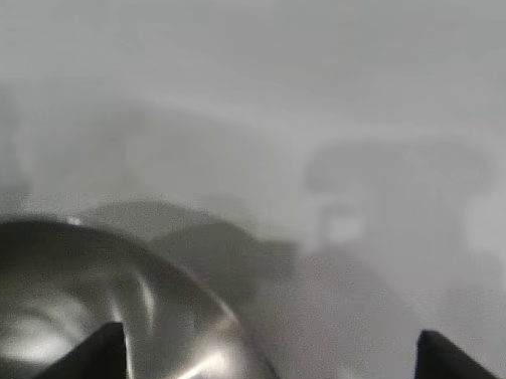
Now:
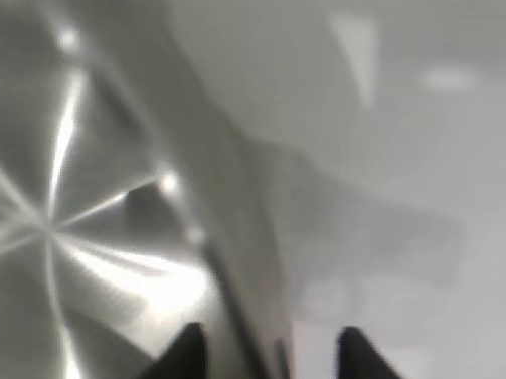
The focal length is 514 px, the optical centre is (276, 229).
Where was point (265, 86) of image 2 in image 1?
[291, 298]
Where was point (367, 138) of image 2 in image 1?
[349, 335]
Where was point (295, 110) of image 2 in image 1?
[307, 313]
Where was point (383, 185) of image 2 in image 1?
[357, 364]
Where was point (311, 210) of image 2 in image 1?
[311, 376]
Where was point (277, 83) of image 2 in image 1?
[298, 297]
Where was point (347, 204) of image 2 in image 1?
[334, 374]
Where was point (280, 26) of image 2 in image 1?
[304, 267]
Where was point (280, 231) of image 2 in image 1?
out of view
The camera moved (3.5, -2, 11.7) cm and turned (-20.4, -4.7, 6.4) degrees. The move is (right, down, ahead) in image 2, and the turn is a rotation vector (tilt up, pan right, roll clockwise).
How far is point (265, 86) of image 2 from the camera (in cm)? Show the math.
Match in image 1: (291, 298)
Lens distortion: small
With the camera's turn undone = (291, 298) rotated by (20.4, 4.7, -6.4) degrees = (332, 108)
Shift in x = 332 - 265 = 67 px
Pixels from centre = 332 - 276 = 56 px
Depth = (focal length × move right - pixels from centre × move ahead) / shift = (514 × 3.5 - 56 × 11.7) / 67 = (1799 - 655.2) / 67 = 1143.8 / 67 = 17.1 cm
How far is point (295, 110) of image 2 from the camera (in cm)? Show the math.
Match in image 1: (307, 313)
Lens distortion: small
With the camera's turn undone = (307, 313) rotated by (20.4, 4.7, -6.4) degrees = (349, 122)
Shift in x = 349 - 295 = 54 px
Pixels from centre = 349 - 276 = 73 px
Depth = (focal length × move right - pixels from centre × move ahead) / shift = (514 × 3.5 - 73 × 11.7) / 54 = (1799 - 854.1) / 54 = 944.9 / 54 = 17.5 cm
